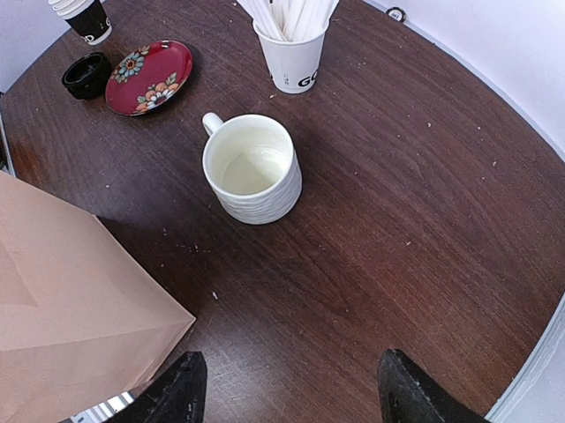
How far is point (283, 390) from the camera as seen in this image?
294mm

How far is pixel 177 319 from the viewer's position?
284 millimetres

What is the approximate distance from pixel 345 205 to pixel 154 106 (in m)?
0.302

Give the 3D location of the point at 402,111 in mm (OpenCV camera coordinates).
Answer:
(161, -137, 382)

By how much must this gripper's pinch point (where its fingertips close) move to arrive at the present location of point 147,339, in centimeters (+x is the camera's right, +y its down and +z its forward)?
(-12.4, 6.0, 13.5)

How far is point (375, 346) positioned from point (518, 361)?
21.4 centimetres

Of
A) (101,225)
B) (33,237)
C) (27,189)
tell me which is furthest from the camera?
(101,225)

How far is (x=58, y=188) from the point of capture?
38.1 cm

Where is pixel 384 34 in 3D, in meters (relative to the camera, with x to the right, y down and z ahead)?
(0.164, -0.294, 0.427)

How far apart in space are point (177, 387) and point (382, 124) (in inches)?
15.06

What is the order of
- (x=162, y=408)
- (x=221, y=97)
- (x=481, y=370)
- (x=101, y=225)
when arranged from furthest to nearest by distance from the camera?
(x=221, y=97) > (x=101, y=225) > (x=481, y=370) > (x=162, y=408)

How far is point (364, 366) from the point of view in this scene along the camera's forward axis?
29.7cm

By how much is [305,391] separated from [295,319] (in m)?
0.086

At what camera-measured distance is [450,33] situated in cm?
41.0

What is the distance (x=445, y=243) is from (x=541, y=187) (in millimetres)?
209

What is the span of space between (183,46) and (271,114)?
7.94 inches

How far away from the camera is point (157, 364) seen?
295 millimetres

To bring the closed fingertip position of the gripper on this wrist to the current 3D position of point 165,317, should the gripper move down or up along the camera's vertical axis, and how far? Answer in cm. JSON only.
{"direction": "down", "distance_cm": 5.2}

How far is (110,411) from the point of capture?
0.938ft

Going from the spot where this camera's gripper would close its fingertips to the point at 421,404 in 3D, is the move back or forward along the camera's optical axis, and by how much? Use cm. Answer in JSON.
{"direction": "back", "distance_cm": 3.1}

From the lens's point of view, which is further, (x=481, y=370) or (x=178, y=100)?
(x=178, y=100)

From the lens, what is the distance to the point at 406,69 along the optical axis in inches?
15.91

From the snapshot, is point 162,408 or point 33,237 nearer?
point 162,408

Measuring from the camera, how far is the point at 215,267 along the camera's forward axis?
33.8 cm

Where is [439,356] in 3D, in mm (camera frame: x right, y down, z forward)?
(179, 173, 292)

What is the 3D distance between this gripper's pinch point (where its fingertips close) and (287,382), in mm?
248

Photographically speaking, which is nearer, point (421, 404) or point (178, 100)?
point (421, 404)
